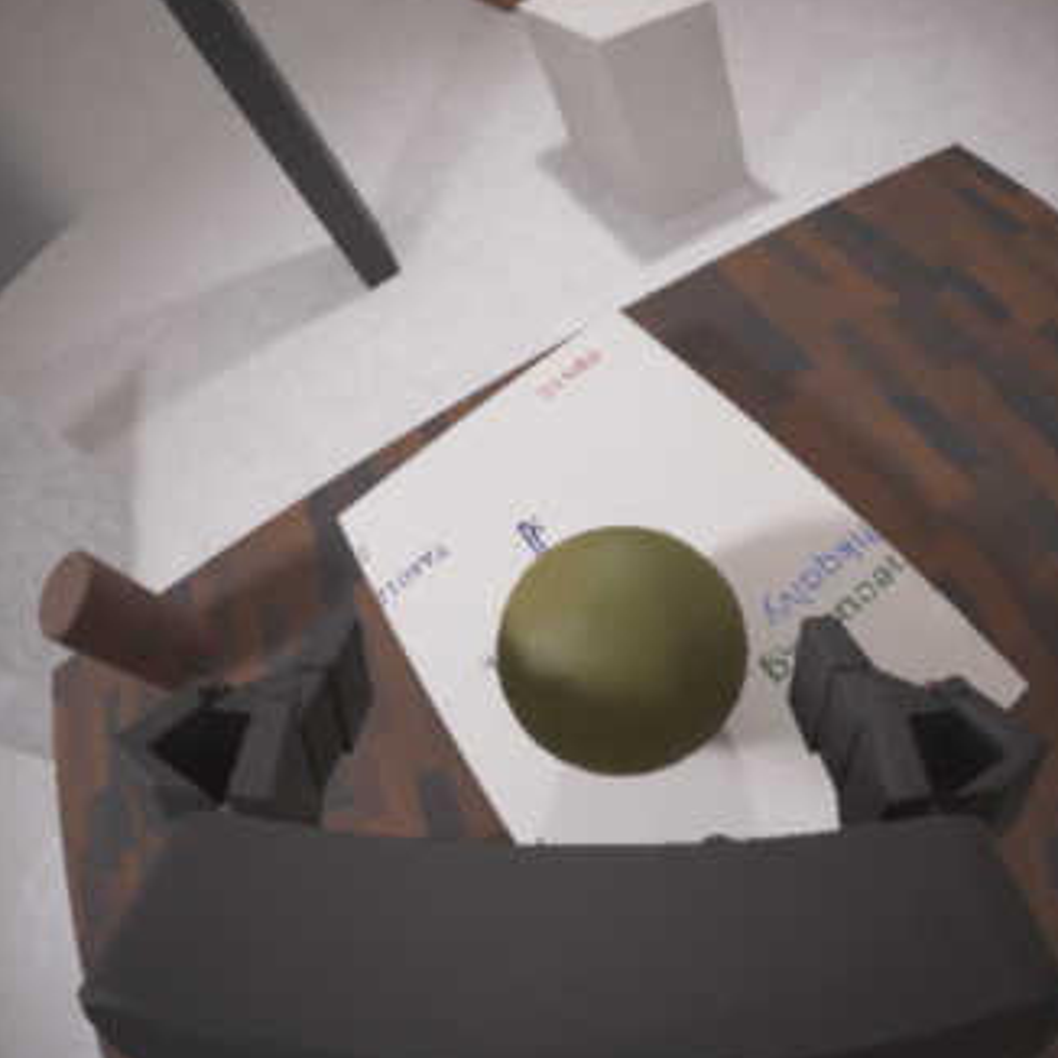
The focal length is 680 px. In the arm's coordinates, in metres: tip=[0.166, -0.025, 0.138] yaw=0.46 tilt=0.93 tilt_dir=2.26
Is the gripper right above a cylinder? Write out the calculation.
Cylinder: pixel (121, 624)
Going straight down, the gripper lands at: (626, 707)
Offset right in the picture ≈ -0.187 m
Offset up in the picture ≈ 0.027 m
Picture right, in the arm's axes = (cos(yaw), sin(yaw)) = (cos(0.46), sin(0.46)) = (0.896, 0.444)
Picture up, in the arm's axes = (-sin(yaw), cos(yaw)) = (-0.444, 0.896)
Move = offset right × picture right + offset up × picture up = -0.187 × (0.896, 0.444) + 0.027 × (-0.444, 0.896) = (-0.180, -0.059) m
Goal = tip + move = (0.166, -0.025) + (-0.180, -0.059) = (-0.014, -0.084) m
Distance to move = √((-0.180)² + (-0.059)²) = 0.189 m
Lined up (within 0.02 m)? 0.189 ≥ 0.02, so no
